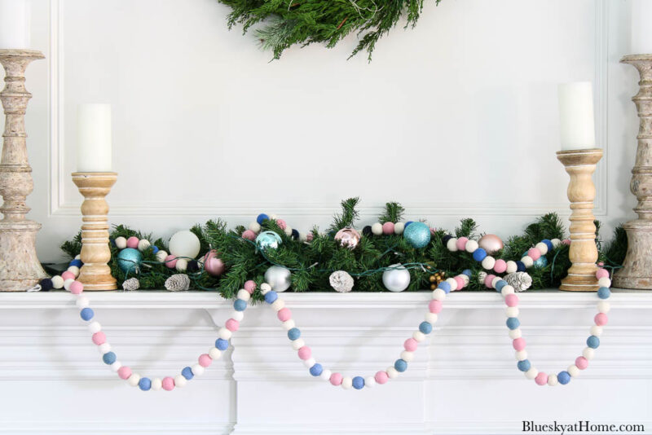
Estimate, in the real 3D scene, the distance from the wooden candlestick at [581, 218] to the white pillar candle at [576, 116]. Measure in metres. 0.22
The white pillar candle at [576, 116] width? Measure in metres. 0.07
How far does the white pillar candle at [576, 116] extend at its longest? Measure in metres. 0.15
